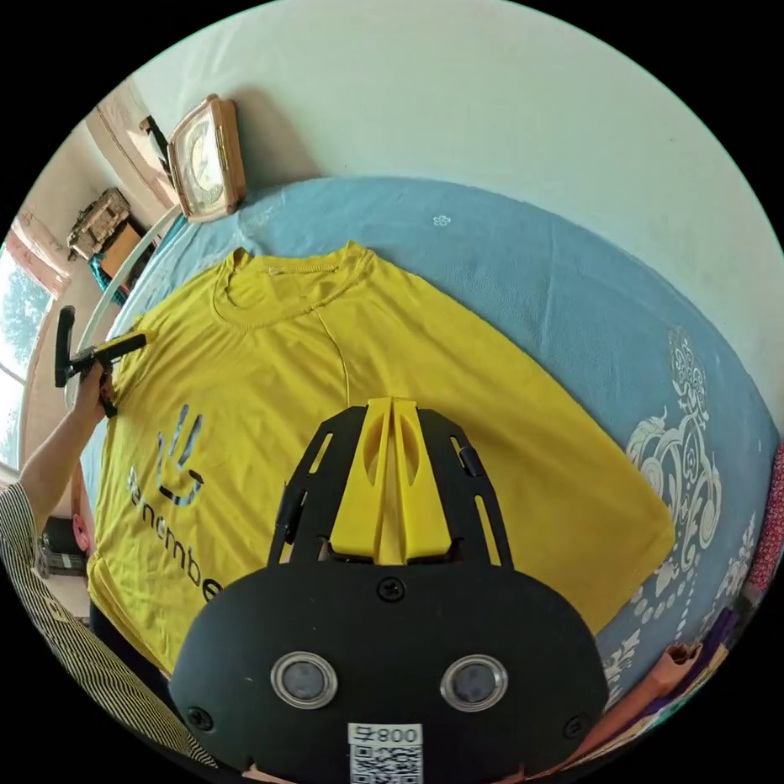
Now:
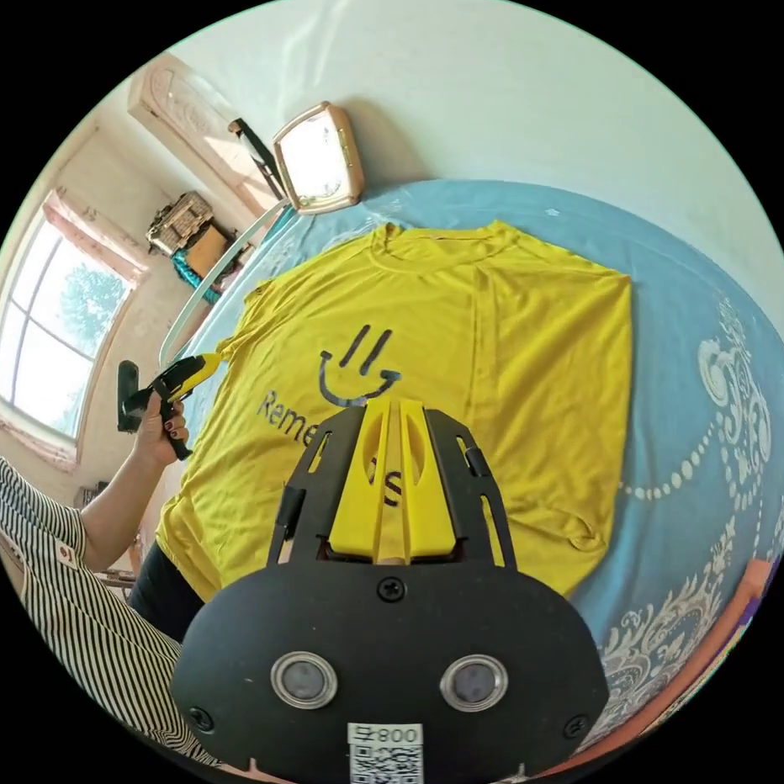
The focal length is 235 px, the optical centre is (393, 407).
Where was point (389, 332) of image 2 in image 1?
[203, 423]
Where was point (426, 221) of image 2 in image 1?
[279, 243]
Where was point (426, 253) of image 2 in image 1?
[259, 296]
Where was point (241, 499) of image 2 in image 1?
[133, 572]
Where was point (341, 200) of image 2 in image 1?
[221, 208]
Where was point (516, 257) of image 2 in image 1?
[358, 304]
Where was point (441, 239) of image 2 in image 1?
[279, 274]
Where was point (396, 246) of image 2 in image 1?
[238, 282]
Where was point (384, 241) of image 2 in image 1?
[230, 275]
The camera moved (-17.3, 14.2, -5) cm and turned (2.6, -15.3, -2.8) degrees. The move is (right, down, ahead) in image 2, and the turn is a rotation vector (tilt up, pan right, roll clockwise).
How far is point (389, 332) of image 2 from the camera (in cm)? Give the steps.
Same point in image 1: (203, 423)
Lens distortion: too large to triangulate
Depth ≈ 36.2 cm
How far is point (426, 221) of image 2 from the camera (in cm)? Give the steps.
Same point in image 1: (279, 243)
Lens distortion: too large to triangulate
Depth ≈ 44.8 cm
